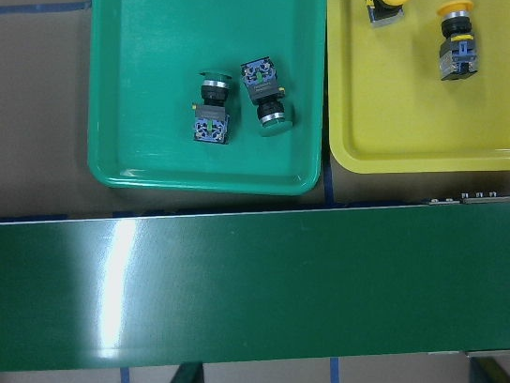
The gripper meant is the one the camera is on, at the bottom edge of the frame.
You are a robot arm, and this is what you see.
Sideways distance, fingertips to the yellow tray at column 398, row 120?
9.7cm right

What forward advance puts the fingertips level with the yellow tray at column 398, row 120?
35.1cm

